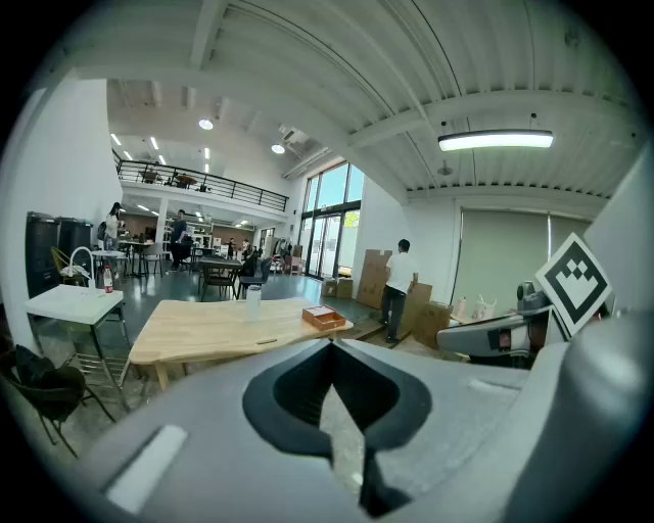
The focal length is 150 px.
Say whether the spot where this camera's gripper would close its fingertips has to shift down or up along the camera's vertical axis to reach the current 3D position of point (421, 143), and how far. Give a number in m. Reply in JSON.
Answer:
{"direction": "up", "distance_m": 1.589}

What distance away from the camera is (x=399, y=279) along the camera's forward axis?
2.150m

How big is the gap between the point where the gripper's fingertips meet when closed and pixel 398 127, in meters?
1.960

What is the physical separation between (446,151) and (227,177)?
7.032m

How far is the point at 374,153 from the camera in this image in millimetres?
1901

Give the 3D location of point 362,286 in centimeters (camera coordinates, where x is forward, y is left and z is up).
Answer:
(335.5, -74.7, -49.7)

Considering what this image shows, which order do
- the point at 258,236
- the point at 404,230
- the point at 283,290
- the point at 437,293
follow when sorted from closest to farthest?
the point at 437,293 < the point at 404,230 < the point at 283,290 < the point at 258,236

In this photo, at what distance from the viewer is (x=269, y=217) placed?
633.2 cm

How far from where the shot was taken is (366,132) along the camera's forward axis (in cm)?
145.6

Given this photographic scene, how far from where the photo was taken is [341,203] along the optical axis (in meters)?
4.718

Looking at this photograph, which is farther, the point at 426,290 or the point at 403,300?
the point at 426,290

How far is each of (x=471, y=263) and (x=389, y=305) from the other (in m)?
1.701

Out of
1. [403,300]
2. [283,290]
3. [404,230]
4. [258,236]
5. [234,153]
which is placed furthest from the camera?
[258,236]

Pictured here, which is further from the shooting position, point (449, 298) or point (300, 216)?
point (300, 216)

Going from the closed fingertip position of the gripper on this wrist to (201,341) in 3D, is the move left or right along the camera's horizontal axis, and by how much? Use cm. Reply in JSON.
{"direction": "left", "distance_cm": 64.3}

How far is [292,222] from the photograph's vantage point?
20.712ft

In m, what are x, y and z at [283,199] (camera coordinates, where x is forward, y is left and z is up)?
(6.777, 2.107, 3.032)

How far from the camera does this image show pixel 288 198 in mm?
6782

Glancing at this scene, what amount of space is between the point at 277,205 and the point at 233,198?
6.499 ft

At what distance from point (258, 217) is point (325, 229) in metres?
3.201

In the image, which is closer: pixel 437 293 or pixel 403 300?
pixel 403 300

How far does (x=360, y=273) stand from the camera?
3696 mm

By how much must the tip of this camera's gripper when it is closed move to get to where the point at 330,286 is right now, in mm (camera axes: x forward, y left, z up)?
(3444, -39, -468)

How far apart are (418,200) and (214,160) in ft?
25.012

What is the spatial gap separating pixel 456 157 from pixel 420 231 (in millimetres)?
1484

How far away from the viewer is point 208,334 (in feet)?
2.209

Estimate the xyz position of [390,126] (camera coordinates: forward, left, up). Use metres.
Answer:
(1.244, -0.659, 1.465)
